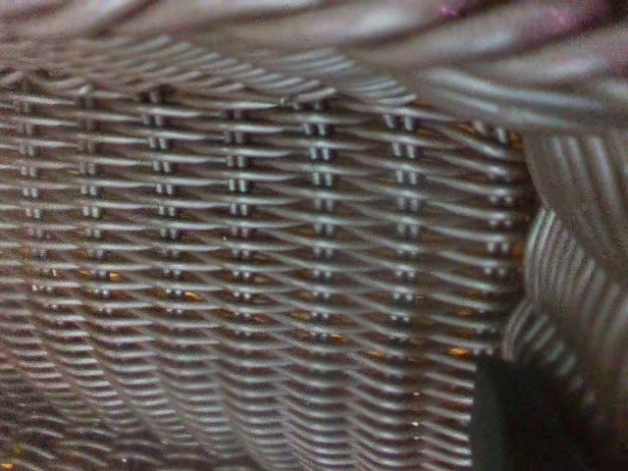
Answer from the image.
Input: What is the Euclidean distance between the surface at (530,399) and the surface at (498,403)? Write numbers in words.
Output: five millimetres
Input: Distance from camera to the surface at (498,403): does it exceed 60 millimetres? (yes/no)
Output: yes
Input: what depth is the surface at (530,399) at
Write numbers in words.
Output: one hundred five millimetres
